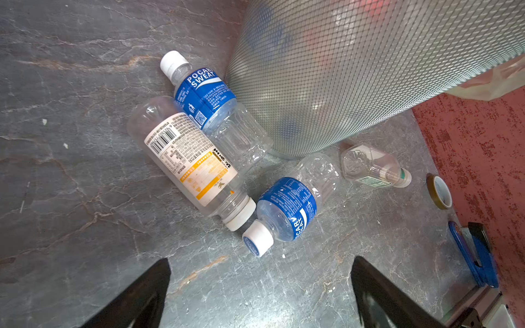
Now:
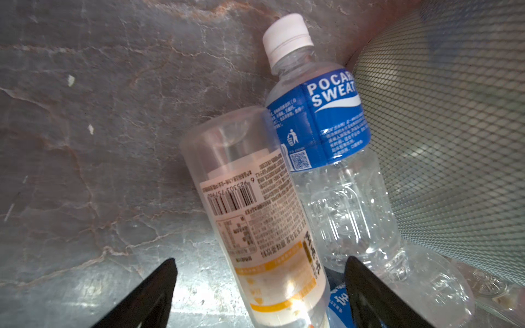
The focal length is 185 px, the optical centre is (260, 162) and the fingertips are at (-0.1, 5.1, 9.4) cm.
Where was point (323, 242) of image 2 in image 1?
[228, 153]
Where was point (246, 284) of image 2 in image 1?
[188, 184]
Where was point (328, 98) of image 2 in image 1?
[199, 81]
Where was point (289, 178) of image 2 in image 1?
[194, 125]
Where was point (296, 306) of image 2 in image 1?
[219, 182]
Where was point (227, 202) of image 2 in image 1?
[161, 141]
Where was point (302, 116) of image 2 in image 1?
[190, 94]
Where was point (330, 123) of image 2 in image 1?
[205, 92]
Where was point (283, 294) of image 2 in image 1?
[209, 178]
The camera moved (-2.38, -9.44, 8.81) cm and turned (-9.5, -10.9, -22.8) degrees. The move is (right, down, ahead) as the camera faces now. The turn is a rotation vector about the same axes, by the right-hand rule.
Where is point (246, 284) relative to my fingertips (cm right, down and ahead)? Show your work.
Match in image 1: (188, 184)
Lens distortion: small
Without the rotation = (188, 184) rotated by (9.5, 10.9, 22.8) degrees = (228, 132)
Disparity in y = 132 − 284 = -152 px
Pixels from centre = 132 − 162 = -30 px
Depth = (focal length × move down − pixels from centre × move ahead) ÷ disparity = (185 × (-9.44) − (-30) × 8.81) ÷ (-152) = (-1746.4 − (-264.3)) ÷ (-152) = -1482.1 ÷ (-152) = 9.8 cm
Right of the camera ≈ -0.7 cm
Down from the camera ≈ 6.0 cm
Offset = (right, down, depth) − fingertips = (-0.7, 6.0, 9.8) − (-0.1, 5.1, 9.4) = (-0.6, 0.9, 0.4) cm
Would closing now pinch that exact spot? maybe
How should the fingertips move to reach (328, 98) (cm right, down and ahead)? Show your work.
Match in image 1: (199, 81)
Lens distortion: small, but non-square pixels can throw off triangulation
Depth ≈ 10.3 cm
Right of the camera ≈ 3.8 cm
Down from the camera ≈ -3.4 cm
Offset = (right, down, depth) − fingertips = (3.8, -3.4, 10.3) − (-0.1, 5.1, 9.4) = (3.9, -8.5, 0.9) cm
Would closing now pinch that exact spot? no
